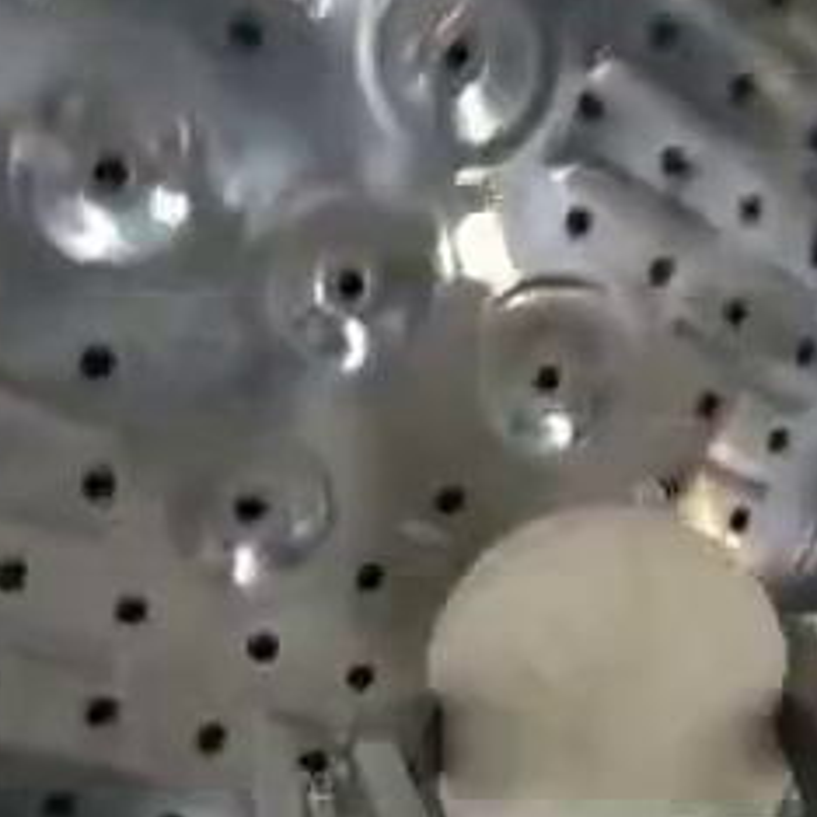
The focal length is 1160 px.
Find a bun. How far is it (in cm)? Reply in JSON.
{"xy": [605, 675], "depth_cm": 20.5}
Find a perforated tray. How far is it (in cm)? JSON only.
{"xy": [144, 389], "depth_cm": 23.0}
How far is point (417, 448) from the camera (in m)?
0.257
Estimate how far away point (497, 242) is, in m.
0.252
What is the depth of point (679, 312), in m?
0.274
